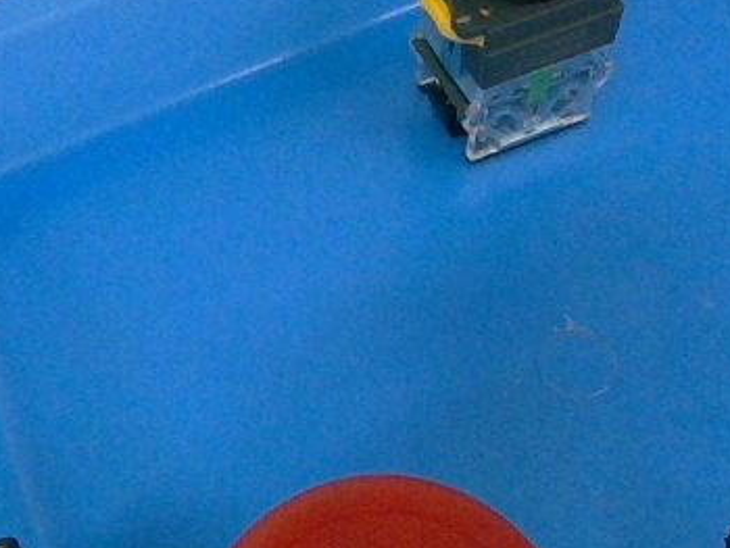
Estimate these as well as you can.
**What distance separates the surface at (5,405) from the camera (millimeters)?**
About 168 mm from the camera.

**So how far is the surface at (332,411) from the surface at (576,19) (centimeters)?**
Roughly 9.1 cm.

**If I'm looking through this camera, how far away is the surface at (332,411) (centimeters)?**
I'd estimate 16.7 cm.

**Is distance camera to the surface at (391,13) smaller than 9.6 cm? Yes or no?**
no

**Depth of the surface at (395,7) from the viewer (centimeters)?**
22.5 cm.

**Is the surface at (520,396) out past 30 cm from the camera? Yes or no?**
no

